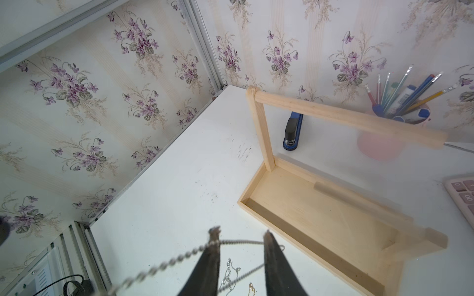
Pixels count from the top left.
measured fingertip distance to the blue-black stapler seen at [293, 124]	41.1 cm
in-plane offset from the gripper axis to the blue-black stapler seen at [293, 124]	Right by 15.0 cm / down by 6.7 cm
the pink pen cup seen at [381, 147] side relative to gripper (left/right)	Right
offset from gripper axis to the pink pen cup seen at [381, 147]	Right by 31.9 cm / down by 8.1 cm
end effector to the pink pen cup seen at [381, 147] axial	27.6 cm
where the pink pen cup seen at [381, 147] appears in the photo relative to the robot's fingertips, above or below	Above
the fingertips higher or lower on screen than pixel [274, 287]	Higher
